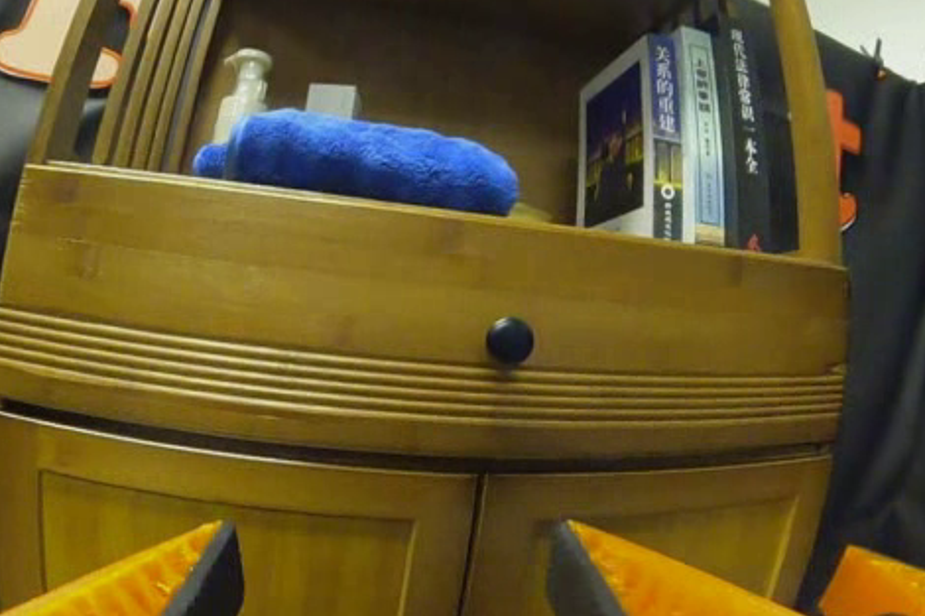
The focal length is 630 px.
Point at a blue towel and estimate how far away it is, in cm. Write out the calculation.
Position in the image: (353, 160)
Opposite edges: (224, 139), (517, 180)
Apparent size = √((517 − 224)² + (180 − 139)²) = 296 px
Real size ≈ 17.3 cm
Distance from the camera = focal length × real size / apparent size = 630 × 17.3 / 296 = 36.8 cm
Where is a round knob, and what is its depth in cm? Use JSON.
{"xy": [510, 339], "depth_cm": 30.7}
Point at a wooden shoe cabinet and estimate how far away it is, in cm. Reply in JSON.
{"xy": [402, 351], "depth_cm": 30.7}
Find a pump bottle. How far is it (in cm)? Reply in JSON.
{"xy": [241, 97], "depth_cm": 57.9}
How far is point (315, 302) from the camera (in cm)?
30.6
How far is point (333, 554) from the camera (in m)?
0.29
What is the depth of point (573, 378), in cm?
31.6
